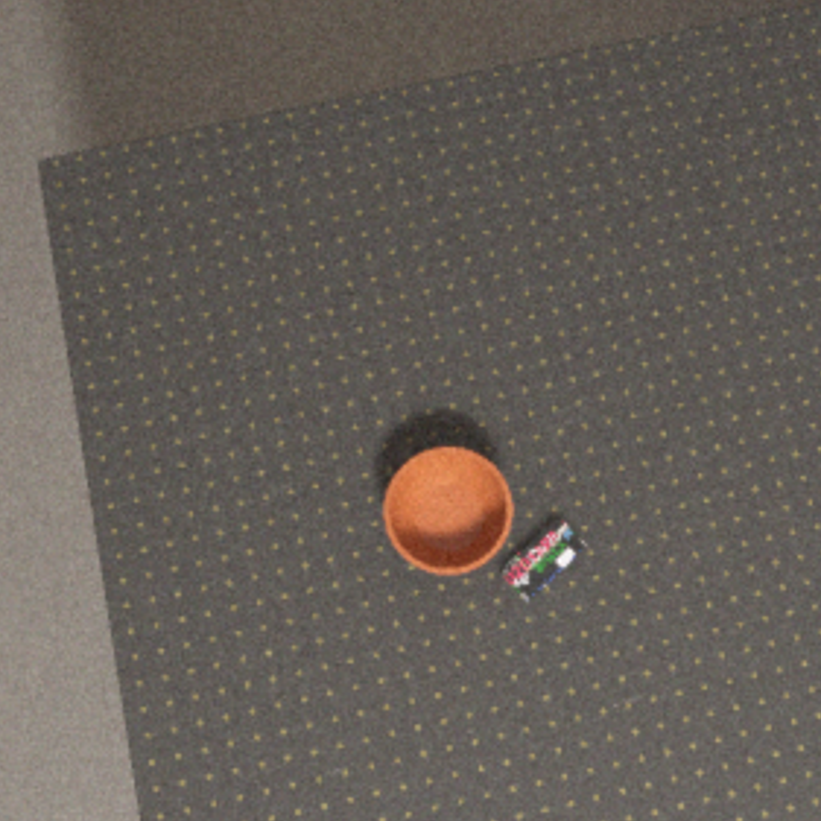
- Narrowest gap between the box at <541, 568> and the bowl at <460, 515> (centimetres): 2.3cm
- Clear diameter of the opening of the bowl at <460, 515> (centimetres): 10.4cm
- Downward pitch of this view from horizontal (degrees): 75 degrees
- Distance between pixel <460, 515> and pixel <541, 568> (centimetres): 8.9cm
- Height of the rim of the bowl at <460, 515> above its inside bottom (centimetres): 4.4cm
